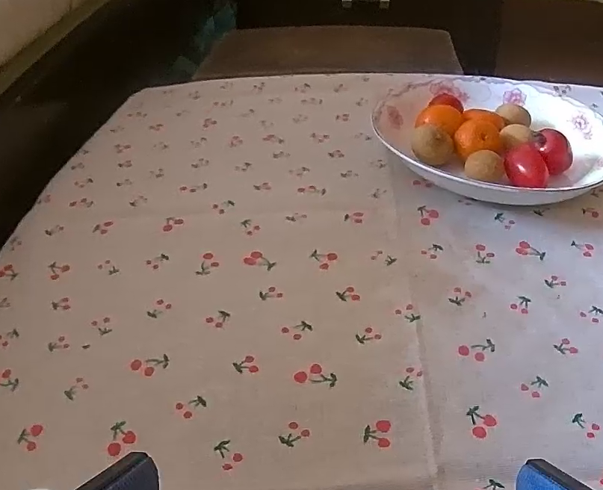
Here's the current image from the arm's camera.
[request] Can you tell how far the brown fruits at column 433, row 144 is from the camera (cm)?
[reply] about 36.2 centimetres
[request] Verify: the oranges at column 476, row 138 has smaller depth from the camera than the surface at column 401, row 450. Yes or no?
[reply] no
[request] Which is farther out, the surface at column 552, row 210 or the desk at column 267, row 308?
[reply] the surface at column 552, row 210
[request] Give the depth of the white floral bowl at column 598, row 176 relative to the camera. Give it in cm.
[reply] about 33.2 centimetres
[request] which is deeper the surface at column 50, row 135 or the red fruits at column 527, row 164
[reply] the surface at column 50, row 135
[request] Report the point-to-point distance between the surface at column 243, row 132 and the red fruits at column 527, row 164. Give it in cm.
[reply] about 22.5 centimetres
